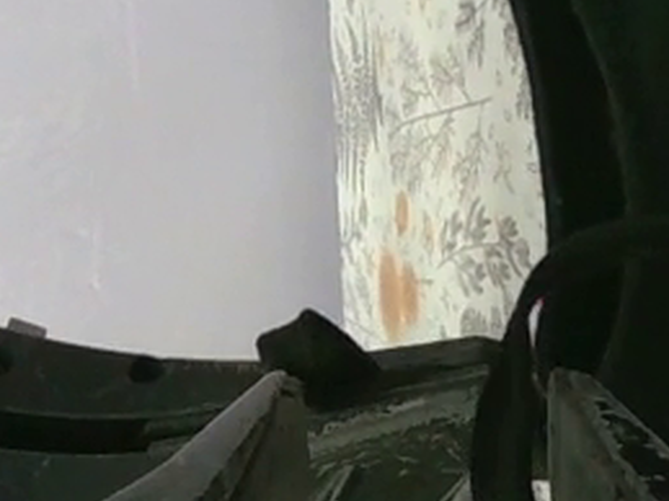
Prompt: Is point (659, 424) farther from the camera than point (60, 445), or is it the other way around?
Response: Point (60, 445).

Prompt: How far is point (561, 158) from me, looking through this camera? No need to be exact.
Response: 19 centimetres.

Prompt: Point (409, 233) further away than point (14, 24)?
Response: Nope.

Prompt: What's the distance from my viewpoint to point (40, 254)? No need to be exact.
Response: 74 centimetres.

